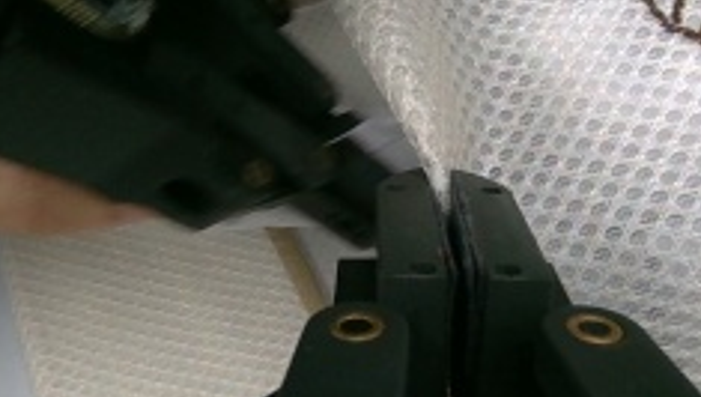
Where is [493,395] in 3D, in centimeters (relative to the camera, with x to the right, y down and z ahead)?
(2.0, 2.7, 8.7)

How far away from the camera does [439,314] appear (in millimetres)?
88

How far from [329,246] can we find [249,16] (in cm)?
8.3

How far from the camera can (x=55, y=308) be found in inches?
8.37

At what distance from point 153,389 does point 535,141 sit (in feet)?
0.468

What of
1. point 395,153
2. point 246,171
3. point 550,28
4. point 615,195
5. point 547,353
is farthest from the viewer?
point 550,28

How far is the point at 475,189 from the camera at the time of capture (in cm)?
13.3

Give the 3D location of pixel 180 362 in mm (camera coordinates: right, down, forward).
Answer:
(-51, 50, 199)

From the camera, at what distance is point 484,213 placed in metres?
0.115

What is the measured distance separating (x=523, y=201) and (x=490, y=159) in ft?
0.057

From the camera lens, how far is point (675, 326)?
185 mm

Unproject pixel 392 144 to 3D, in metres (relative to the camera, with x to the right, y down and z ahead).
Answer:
(0.011, -0.014, 0.174)

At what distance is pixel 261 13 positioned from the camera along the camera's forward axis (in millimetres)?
155

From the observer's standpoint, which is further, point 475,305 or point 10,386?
point 10,386

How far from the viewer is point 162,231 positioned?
222mm

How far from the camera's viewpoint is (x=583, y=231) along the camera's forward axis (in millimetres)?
198

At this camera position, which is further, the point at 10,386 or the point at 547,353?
the point at 10,386

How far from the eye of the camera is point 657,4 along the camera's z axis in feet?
0.763

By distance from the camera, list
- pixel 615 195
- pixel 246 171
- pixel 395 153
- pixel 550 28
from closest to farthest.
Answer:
1. pixel 246 171
2. pixel 395 153
3. pixel 615 195
4. pixel 550 28

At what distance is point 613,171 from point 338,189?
9.8 centimetres

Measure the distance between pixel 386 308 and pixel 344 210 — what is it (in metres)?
0.085

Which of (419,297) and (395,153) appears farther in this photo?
(395,153)

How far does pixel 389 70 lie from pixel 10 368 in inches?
5.94
